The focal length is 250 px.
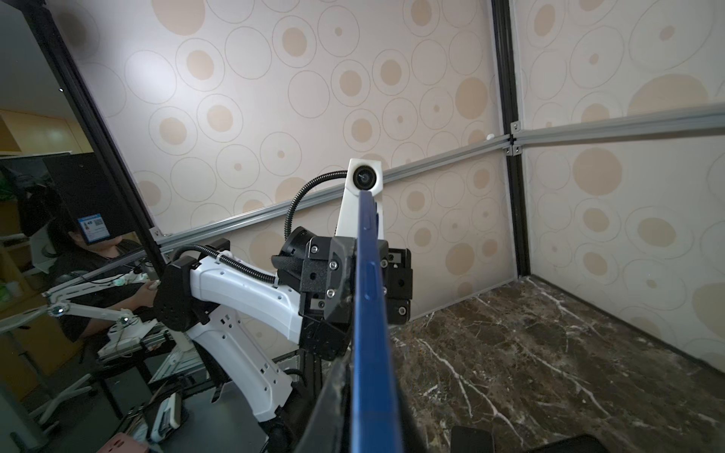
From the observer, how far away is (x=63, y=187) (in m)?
0.663

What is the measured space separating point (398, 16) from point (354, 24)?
4.64 inches

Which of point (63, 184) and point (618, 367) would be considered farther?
point (63, 184)

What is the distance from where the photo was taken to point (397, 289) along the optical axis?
0.232 metres

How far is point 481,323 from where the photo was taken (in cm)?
69.4

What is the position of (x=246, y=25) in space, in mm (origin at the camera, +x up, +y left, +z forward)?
(432, 270, 587)

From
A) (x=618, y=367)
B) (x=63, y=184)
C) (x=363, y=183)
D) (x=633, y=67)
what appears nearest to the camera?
(x=363, y=183)

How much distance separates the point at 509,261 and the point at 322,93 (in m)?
0.784

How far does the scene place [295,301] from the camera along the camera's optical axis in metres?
0.325

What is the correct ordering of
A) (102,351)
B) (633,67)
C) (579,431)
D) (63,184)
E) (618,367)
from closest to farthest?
(579,431), (633,67), (618,367), (63,184), (102,351)

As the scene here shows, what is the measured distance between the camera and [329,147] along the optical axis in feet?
2.234

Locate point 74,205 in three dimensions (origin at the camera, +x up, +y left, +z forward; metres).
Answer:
(0.048, 0.777, 0.681)

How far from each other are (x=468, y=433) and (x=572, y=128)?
649 mm

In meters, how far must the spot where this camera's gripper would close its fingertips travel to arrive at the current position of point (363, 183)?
0.171

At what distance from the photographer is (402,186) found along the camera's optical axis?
74.4 centimetres

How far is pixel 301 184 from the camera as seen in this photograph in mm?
689

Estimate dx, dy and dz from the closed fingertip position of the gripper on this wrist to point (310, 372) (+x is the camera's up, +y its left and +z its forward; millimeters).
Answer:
(-327, 142, 594)

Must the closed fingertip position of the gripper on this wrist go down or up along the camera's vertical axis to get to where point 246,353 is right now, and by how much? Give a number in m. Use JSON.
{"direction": "down", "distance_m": 0.146}

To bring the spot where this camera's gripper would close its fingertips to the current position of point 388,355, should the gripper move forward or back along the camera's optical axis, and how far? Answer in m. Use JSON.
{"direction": "back", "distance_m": 0.026}

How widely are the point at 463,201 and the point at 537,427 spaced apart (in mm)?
533

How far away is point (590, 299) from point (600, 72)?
521 mm

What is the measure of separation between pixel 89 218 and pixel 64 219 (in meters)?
0.069

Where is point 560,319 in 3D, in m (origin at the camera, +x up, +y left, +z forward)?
(-0.225, -0.496, 0.636)

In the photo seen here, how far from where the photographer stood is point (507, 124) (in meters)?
0.748

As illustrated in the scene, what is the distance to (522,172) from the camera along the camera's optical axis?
0.778 m

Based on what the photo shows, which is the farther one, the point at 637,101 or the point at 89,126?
the point at 89,126

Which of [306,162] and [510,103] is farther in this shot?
[510,103]
